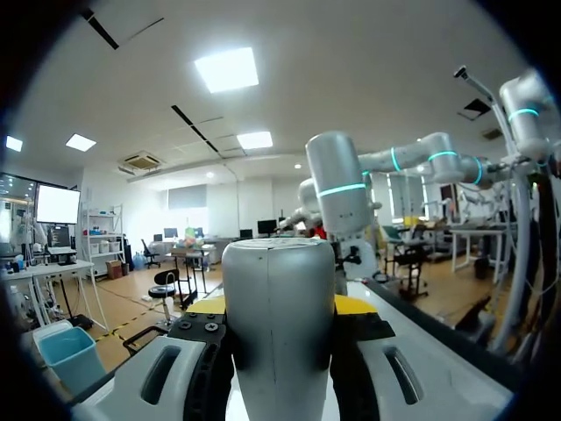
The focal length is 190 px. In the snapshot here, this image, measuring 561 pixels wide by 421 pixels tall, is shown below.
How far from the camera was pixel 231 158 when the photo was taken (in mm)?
3973

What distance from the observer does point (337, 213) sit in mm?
317

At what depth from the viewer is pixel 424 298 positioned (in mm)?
1623

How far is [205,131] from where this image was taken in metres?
2.660

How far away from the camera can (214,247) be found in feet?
8.582

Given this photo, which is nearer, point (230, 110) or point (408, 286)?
point (408, 286)

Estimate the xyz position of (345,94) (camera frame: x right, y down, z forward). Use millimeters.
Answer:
(805, -1624, 1972)

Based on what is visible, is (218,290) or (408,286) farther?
(408,286)

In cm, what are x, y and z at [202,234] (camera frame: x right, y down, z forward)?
(-231.0, 49.1, 481.0)

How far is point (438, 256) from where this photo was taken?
3000mm

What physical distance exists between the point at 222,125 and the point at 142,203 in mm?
3811

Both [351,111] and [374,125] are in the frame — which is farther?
[374,125]

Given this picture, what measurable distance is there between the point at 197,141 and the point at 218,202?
86.13 inches

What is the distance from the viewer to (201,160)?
388.7 centimetres

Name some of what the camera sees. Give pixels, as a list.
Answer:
- probe (280,324)

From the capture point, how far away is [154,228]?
4.747 meters

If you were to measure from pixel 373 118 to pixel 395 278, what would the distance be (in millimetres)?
2461

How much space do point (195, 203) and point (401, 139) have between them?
548.8 centimetres
